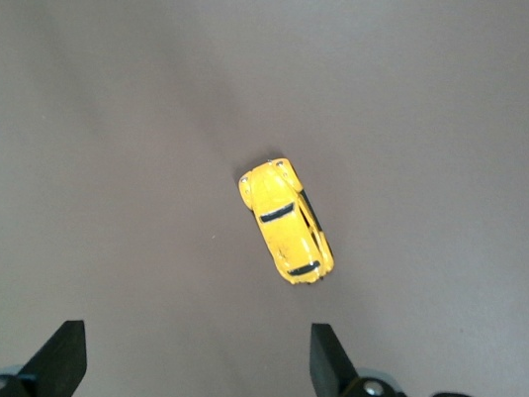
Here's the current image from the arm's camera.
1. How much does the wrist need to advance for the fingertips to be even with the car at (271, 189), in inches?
5.2
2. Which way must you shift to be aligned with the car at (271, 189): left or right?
right
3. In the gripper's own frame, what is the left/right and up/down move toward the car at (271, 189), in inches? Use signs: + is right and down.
1.8, -1.8
